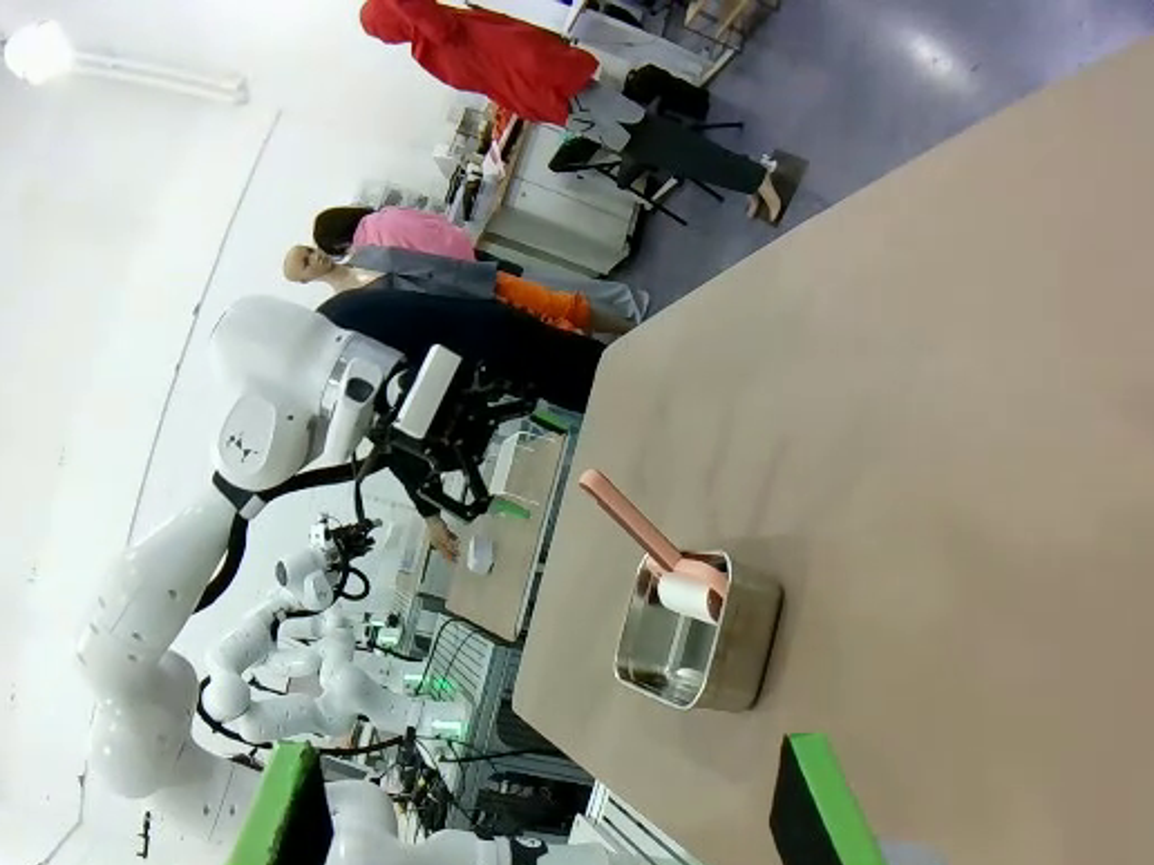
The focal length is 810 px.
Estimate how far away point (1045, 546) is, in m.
0.384
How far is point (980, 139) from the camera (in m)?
0.492
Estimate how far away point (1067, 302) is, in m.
0.395
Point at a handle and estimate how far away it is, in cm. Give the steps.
Location: (611, 501)
Endpoints: (584, 473), (677, 566)
Span in pixels = √((677 - 584)² + (566 - 473)²) = 132 px
Physical span ≈ 11.0 cm
Depth = focal length · physical span / span in pixels = 810 · 11.0 / 132 = 67.5 cm
